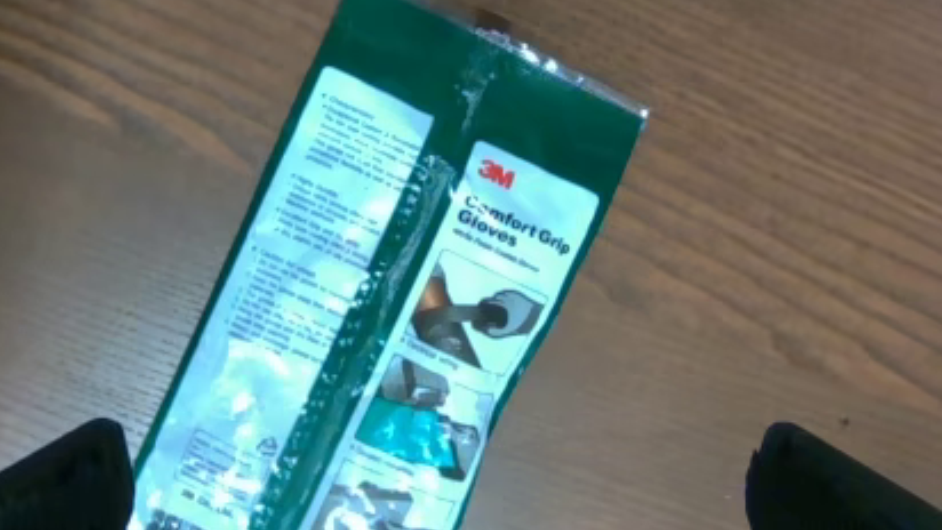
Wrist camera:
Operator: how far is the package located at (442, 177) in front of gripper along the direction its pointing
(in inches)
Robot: 8.2
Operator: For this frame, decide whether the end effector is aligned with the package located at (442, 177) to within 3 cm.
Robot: No
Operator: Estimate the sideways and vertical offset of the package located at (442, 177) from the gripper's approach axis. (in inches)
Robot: 0.1 right, 2.1 down
